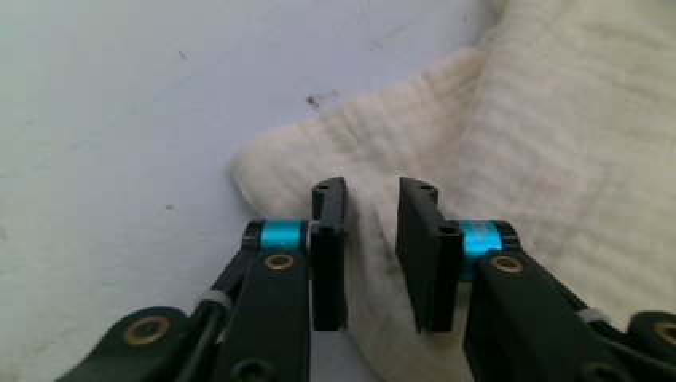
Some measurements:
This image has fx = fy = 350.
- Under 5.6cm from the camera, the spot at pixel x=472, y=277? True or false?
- false
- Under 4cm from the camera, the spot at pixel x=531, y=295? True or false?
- false
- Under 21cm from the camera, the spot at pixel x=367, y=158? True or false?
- true
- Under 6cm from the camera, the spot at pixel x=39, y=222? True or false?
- false
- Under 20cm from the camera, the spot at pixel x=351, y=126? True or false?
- true
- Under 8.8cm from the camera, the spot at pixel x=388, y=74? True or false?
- false
